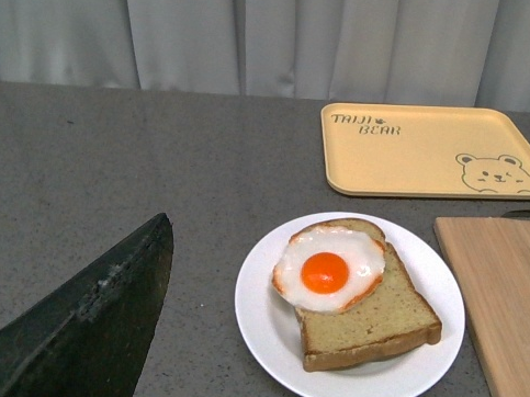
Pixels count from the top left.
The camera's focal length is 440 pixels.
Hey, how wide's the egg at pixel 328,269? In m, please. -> Approx. 0.088 meters.
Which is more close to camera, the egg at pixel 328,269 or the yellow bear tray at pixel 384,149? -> The egg.
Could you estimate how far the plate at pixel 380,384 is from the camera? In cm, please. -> Approx. 32.2 centimeters.
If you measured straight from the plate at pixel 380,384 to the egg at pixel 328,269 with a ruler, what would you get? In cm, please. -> Approx. 9.4 centimeters.
